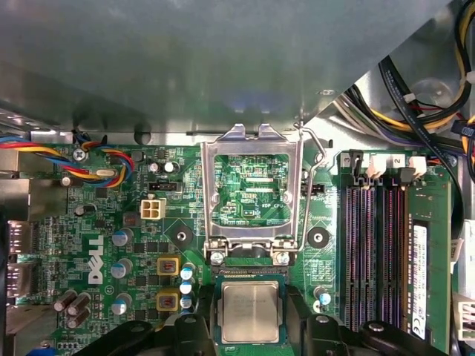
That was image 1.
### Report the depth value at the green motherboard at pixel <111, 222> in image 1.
About 0.160 m from the camera.

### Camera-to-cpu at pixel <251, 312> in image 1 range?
Around 0.153 m.

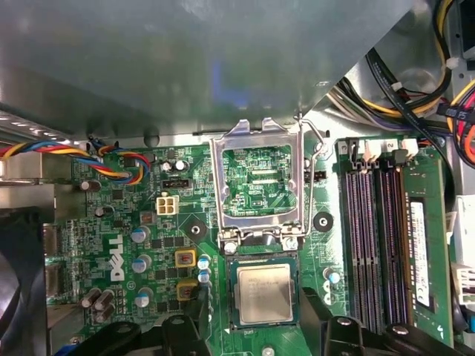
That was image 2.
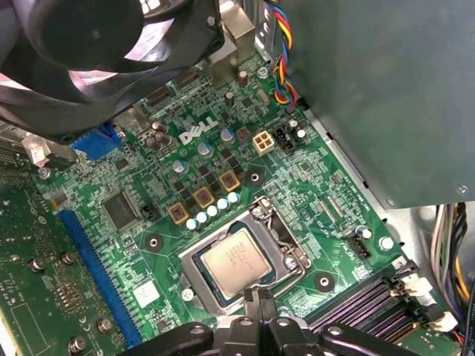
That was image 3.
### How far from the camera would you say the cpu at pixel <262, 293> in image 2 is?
About 0.165 m from the camera.

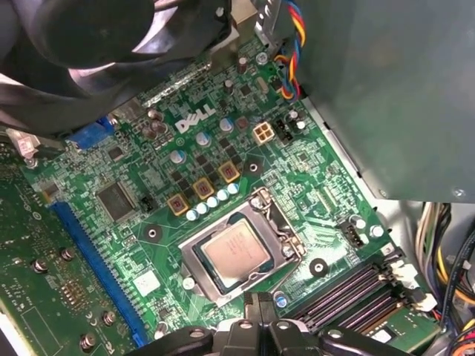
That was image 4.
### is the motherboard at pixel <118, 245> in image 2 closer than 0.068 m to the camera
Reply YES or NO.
NO

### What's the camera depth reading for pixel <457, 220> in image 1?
Depth: 0.154 m.

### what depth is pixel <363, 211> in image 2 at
About 0.170 m.

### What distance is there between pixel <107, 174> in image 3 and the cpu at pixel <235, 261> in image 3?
Approximately 0.101 m.

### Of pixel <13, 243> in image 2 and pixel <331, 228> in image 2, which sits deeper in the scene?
Pixel <331, 228> in image 2 is the farther one.

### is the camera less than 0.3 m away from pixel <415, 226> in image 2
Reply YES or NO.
YES

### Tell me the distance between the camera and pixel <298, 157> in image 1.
About 0.140 m from the camera.

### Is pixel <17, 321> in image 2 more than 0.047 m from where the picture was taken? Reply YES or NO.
YES

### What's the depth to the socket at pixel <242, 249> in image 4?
Roughly 0.180 m.

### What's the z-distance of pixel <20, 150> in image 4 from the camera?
0.160 m or so.

